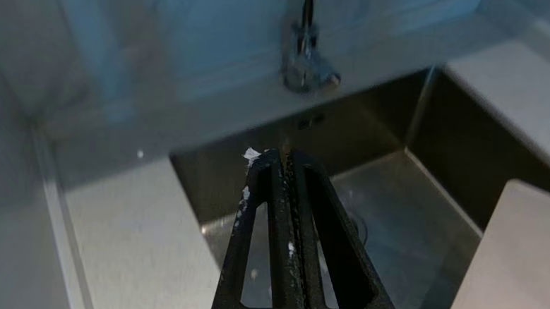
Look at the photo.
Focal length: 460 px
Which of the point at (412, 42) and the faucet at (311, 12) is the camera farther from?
point at (412, 42)

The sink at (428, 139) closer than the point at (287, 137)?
nope

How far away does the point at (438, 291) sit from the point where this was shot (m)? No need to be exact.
0.78

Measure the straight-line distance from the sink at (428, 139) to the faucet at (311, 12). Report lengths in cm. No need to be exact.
38

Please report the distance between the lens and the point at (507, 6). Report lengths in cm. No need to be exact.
90

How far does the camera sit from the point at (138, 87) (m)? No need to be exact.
0.73

